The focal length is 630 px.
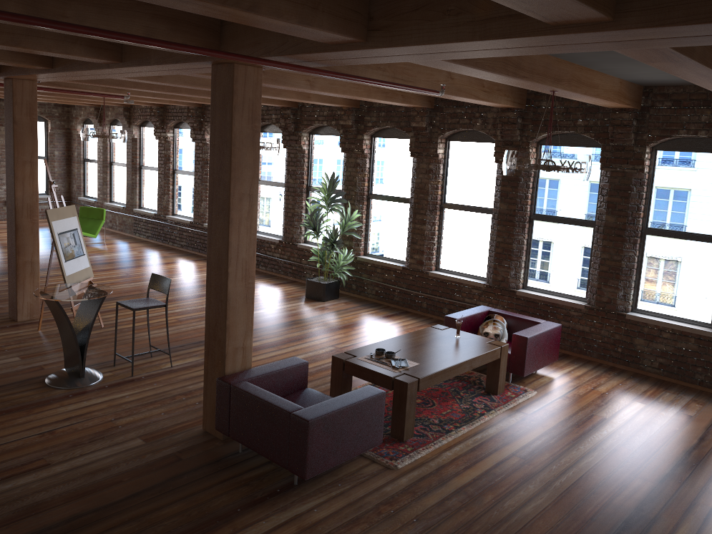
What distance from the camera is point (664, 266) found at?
7561 millimetres

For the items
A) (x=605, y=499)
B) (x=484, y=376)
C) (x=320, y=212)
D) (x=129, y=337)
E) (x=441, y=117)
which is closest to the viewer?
(x=605, y=499)

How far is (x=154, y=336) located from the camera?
26.3ft

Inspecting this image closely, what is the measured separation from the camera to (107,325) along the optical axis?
833 cm

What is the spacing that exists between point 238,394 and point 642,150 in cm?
543

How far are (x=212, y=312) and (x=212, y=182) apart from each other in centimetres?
107

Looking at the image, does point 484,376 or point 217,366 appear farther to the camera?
point 484,376

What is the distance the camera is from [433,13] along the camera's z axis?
11.2ft

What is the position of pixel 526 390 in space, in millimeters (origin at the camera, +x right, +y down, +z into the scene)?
(1830, 1324, 6881)

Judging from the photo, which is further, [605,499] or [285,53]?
[605,499]

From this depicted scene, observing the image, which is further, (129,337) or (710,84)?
(129,337)

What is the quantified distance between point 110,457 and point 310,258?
235 inches

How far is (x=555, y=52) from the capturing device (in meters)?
3.48

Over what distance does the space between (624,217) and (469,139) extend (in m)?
2.51

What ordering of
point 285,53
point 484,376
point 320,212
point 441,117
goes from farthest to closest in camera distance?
1. point 320,212
2. point 441,117
3. point 484,376
4. point 285,53

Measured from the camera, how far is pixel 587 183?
809 cm

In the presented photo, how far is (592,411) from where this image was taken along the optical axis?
21.2 feet

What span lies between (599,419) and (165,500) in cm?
414

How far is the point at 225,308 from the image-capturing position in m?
5.17

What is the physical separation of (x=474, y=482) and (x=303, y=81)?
4708 millimetres

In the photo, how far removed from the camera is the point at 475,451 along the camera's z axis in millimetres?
5467

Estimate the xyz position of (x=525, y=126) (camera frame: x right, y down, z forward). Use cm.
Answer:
(224, -186, 831)

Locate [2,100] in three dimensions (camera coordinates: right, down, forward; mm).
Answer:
(-8967, -4220, 15898)
